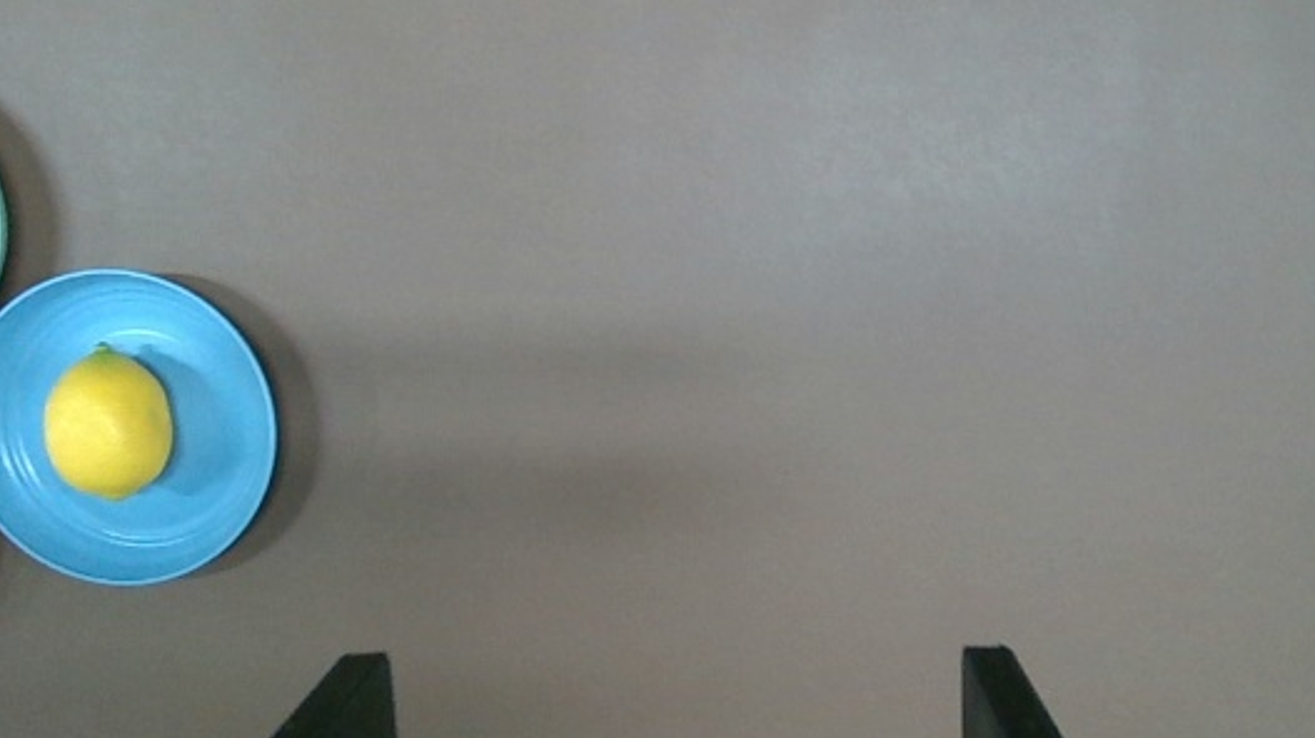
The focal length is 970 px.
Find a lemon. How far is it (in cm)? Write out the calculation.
Position in the image: (108, 420)
Endpoints: (60, 378), (157, 475)
Apparent size = sqrt((157 - 60)^2 + (475 - 378)^2) = 137 px
Actual size ≈ 7.8 cm
Depth = focal length * actual size / apparent size = 970 * 7.8 / 137 = 55.2 cm
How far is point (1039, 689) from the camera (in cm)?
62.2
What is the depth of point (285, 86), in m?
0.60
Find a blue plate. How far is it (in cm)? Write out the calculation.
Position in the image: (153, 537)
Endpoints: (47, 564), (184, 289)
Apparent size = sqrt((184 - 47)^2 + (564 - 289)^2) = 307 px
Actual size ≈ 20.1 cm
Depth = focal length * actual size / apparent size = 970 * 20.1 / 307 = 63.5 cm
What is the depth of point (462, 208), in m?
0.60
